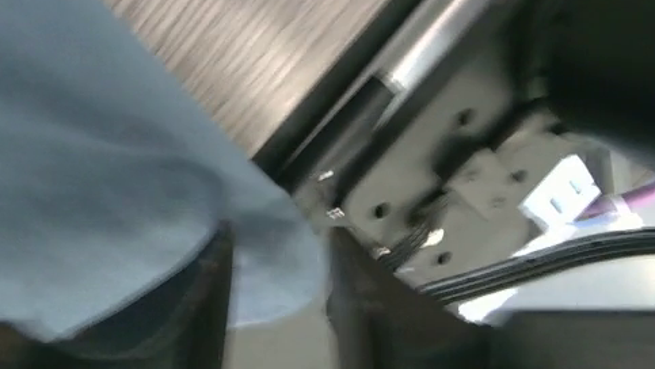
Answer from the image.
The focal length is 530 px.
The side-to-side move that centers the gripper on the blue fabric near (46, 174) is 61 mm to the left.
